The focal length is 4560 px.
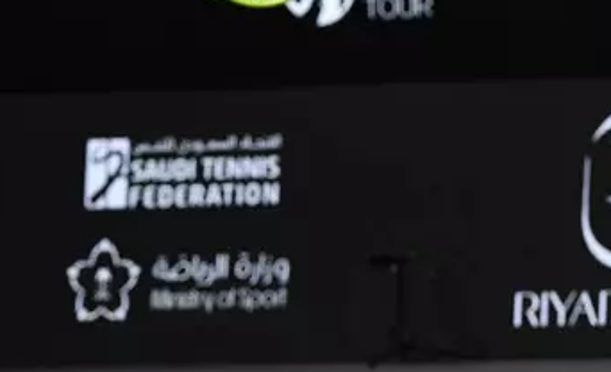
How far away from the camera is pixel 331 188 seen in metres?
24.9

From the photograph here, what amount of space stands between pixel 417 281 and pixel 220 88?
5.42 feet

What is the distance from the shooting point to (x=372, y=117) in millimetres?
24855

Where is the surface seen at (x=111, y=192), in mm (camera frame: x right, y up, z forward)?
(-1081, -35, 25482)

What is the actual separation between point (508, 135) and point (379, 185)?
2.75 feet

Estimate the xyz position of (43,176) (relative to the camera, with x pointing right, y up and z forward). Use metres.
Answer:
(-1.48, 0.06, 25.80)

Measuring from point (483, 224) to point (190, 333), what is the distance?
1.85m

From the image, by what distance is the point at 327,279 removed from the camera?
24775 millimetres

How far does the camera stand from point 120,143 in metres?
25.5

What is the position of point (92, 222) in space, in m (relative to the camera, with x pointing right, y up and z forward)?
(-1.19, -0.20, 25.55)

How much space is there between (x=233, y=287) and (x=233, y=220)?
37cm

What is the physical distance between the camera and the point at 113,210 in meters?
25.5

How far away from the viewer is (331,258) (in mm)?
24804

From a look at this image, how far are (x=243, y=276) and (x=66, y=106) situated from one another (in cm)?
155

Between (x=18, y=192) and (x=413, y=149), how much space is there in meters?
2.52

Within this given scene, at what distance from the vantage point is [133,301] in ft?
83.1

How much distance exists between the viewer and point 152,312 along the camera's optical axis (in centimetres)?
2530

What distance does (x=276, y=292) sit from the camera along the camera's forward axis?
24.9 m
